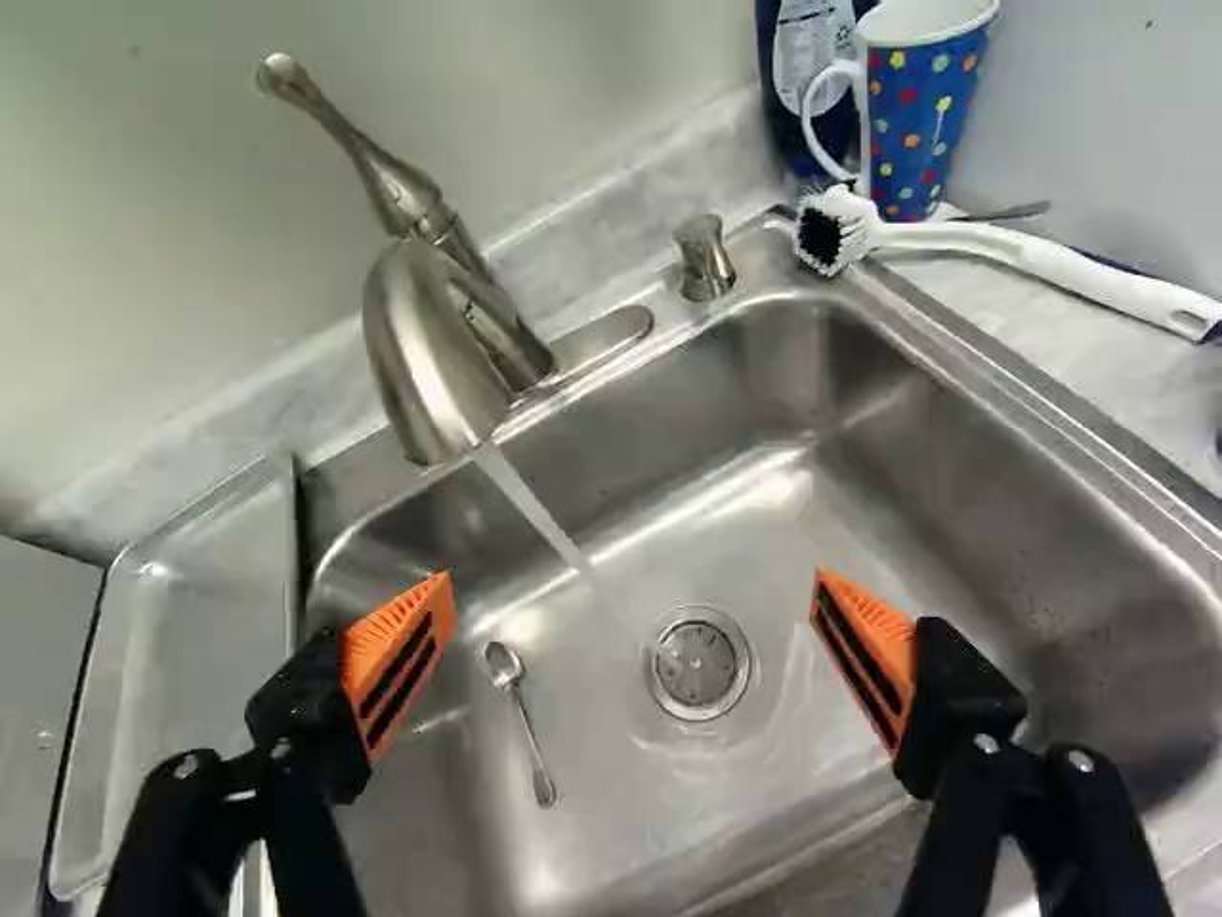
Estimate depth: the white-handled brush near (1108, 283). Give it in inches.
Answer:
Roughly 11.7 inches.
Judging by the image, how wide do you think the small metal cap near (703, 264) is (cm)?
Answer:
Something like 4.4 centimeters.
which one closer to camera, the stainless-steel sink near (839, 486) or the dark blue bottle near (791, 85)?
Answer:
The dark blue bottle is in front.
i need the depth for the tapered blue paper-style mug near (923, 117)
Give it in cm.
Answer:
Approximately 32.4 centimeters.
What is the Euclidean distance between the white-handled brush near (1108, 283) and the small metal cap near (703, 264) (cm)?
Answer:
Looks like 28.6 centimeters.
